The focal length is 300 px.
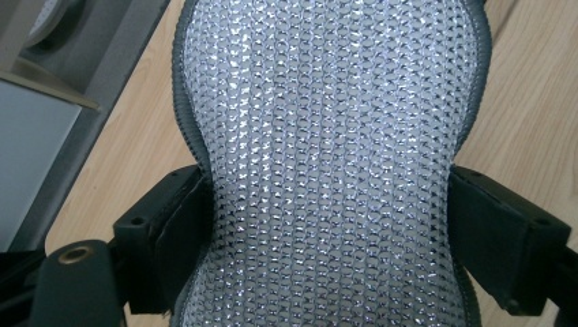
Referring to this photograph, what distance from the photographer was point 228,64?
0.08m

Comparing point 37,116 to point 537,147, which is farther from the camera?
point 37,116

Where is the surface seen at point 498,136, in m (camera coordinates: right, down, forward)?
(0.164, -0.021, 0.231)

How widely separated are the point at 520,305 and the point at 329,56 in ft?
0.24

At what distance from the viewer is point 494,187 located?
0.07 meters

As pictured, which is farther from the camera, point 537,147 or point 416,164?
point 537,147

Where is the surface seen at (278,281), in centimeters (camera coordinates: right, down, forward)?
(-0.3, 3.3, 8.2)

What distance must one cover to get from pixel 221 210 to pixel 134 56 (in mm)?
1425

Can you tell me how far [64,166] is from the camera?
1290 mm

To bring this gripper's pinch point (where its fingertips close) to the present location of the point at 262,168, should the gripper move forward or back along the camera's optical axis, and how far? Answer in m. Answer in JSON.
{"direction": "back", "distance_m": 0.032}

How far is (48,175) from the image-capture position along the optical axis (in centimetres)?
128.2

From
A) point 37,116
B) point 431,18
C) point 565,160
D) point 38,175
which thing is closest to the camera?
point 431,18

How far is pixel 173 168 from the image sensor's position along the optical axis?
1.136ft

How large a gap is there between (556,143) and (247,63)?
0.25 meters

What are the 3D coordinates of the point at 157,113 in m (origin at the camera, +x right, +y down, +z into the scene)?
(-0.165, -0.063, 0.370)

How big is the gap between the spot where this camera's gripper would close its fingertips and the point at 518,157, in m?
0.20

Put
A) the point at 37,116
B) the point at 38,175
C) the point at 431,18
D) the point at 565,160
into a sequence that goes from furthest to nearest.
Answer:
the point at 38,175
the point at 37,116
the point at 565,160
the point at 431,18

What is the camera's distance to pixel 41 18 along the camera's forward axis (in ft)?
4.55

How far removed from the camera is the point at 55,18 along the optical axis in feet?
4.60

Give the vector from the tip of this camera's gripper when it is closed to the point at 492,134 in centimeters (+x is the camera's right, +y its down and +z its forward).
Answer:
(15.2, -3.1, 11.9)

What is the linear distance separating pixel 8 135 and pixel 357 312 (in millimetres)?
1466

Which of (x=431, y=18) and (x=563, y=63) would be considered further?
(x=563, y=63)

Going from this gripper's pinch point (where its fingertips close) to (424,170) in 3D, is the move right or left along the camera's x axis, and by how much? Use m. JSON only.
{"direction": "right", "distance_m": 0.028}

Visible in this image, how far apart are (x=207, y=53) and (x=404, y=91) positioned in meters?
0.06

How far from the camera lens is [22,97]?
1047mm

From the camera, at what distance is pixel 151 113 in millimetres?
373

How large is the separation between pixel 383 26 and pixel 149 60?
0.39 m
